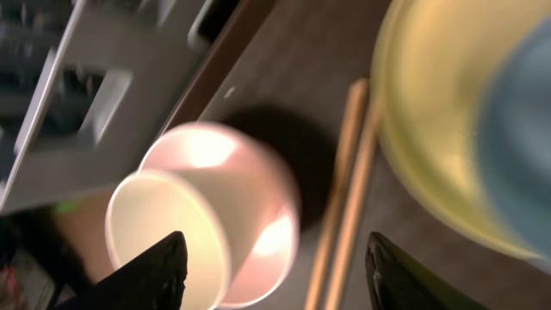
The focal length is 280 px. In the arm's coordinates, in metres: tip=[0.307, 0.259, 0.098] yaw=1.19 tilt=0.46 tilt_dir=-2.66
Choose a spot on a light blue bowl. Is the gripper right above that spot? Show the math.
Light blue bowl: at (513, 136)
Where the gripper would land: (327, 185)
Error right in the image ≈ 0.101 m
Error up in the image ≈ 0.037 m
Image right, in the arm's axes = (cos(yaw), sin(yaw)) = (cos(1.19), sin(1.19)) = (0.372, 0.928)
Image up, in the arm's axes = (-sin(yaw), cos(yaw)) = (-0.928, 0.372)
Move = error right * image right + error up * image up = 0.101 * (0.372, 0.928) + 0.037 * (-0.928, 0.372) = (0.003, 0.107) m
New position = tip + move = (0.307, 0.259) + (0.003, 0.107) = (0.310, 0.366) m
Length of the move = sqrt(0.003^2 + 0.107^2) = 0.107 m
Lined up (within 0.02 m)? 0.107 >= 0.02, so no
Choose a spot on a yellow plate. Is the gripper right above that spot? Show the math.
Yellow plate: at (448, 39)
Where the gripper would land: (327, 185)
Error right in the image ≈ 0.066 m
Error up in the image ≈ 0.090 m
Image right, in the arm's axes = (cos(yaw), sin(yaw)) = (cos(1.19), sin(1.19)) = (0.372, 0.928)
Image up, in the arm's axes = (-sin(yaw), cos(yaw)) = (-0.928, 0.372)
Move = error right * image right + error up * image up = 0.066 * (0.372, 0.928) + 0.090 * (-0.928, 0.372) = (-0.059, 0.095) m
New position = tip + move = (0.307, 0.259) + (-0.059, 0.095) = (0.248, 0.354) m
Length of the move = sqrt((-0.059)^2 + 0.095^2) = 0.112 m
Lined up (within 0.02 m)? 0.112 >= 0.02, so no
